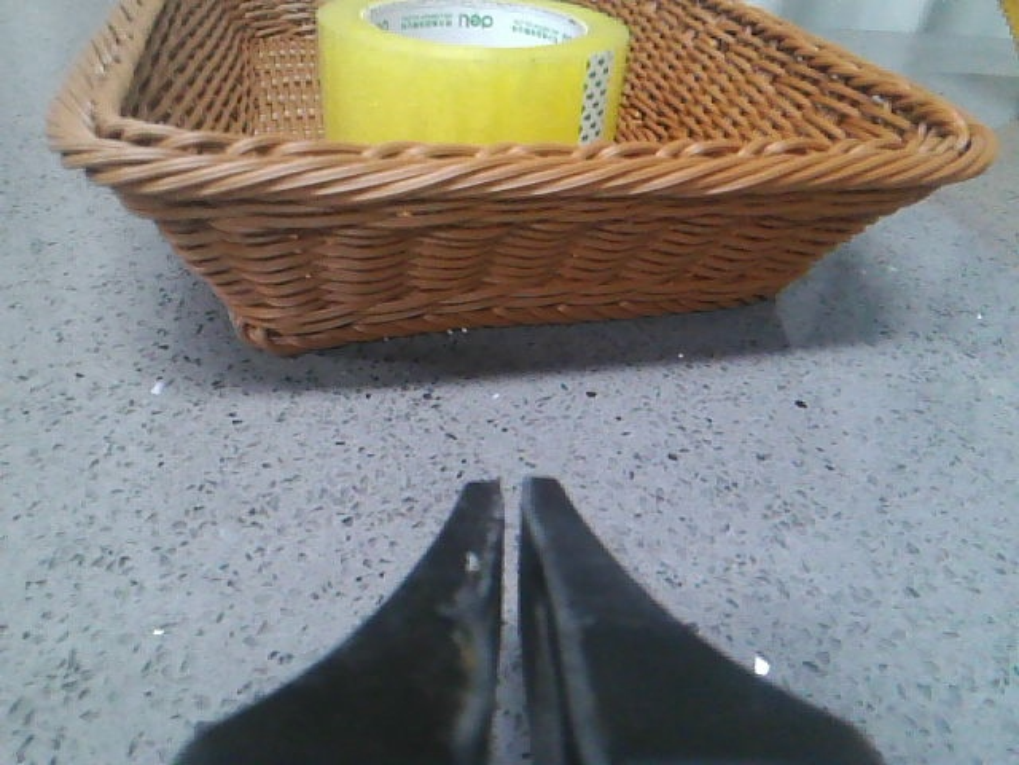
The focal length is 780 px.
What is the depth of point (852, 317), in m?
0.27
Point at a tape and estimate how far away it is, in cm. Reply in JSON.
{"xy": [472, 72], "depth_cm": 25.1}
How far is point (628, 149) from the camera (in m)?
0.20
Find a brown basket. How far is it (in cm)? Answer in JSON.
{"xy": [526, 239], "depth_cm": 21.0}
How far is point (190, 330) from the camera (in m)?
0.24
